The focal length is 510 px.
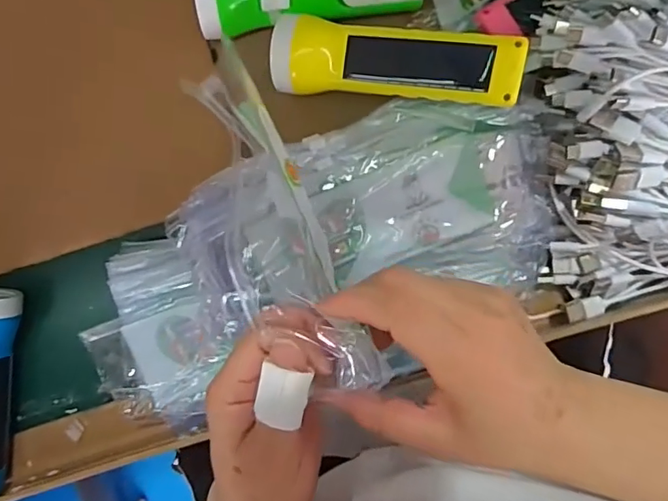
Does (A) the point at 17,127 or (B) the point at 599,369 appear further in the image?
(B) the point at 599,369

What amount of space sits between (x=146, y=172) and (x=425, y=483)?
42.4 cm

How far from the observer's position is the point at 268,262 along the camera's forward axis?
36.2 cm

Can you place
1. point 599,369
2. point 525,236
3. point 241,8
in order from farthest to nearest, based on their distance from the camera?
point 599,369 > point 525,236 > point 241,8

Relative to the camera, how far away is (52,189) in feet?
1.452

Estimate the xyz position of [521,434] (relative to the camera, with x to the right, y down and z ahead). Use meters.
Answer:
(0.089, 0.087, 0.253)

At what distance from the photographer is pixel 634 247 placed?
38.6 centimetres

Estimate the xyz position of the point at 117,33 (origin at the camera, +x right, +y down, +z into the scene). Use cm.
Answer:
(-21.3, -21.3, 47.7)

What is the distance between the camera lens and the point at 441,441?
255 millimetres

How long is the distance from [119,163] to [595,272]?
44.6cm

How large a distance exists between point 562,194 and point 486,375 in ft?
0.645

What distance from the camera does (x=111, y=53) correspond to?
478mm

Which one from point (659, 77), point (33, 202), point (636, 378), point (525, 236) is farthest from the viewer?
point (636, 378)

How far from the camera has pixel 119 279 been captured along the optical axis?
0.371 m

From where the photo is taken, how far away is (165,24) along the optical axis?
1.701ft

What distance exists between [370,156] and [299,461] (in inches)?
7.85

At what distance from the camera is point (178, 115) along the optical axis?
0.564 meters

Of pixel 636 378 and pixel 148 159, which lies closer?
pixel 148 159

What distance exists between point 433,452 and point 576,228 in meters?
0.205

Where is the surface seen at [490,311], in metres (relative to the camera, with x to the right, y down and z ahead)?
(0.071, 0.028, 0.240)

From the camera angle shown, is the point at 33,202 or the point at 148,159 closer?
the point at 33,202

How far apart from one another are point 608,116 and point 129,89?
0.430m

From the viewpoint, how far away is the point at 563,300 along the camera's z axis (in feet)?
1.344
